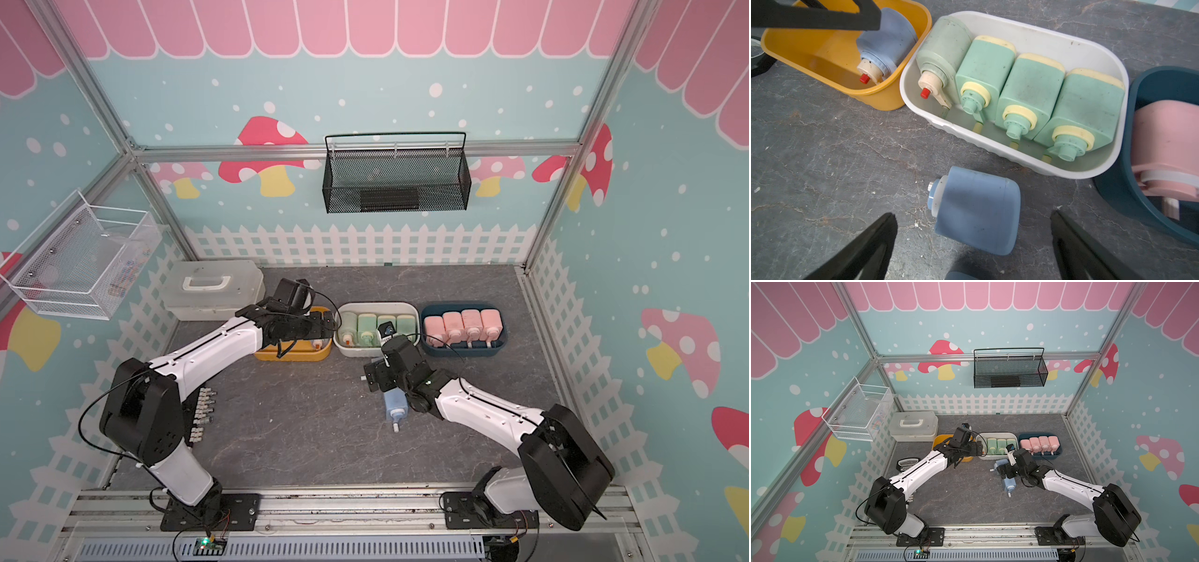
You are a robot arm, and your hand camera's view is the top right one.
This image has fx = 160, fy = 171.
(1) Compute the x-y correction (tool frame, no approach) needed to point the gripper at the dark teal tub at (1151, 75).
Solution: 20.5 cm right, 6.5 cm up
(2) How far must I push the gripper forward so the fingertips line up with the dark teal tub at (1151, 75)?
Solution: 12.8 cm
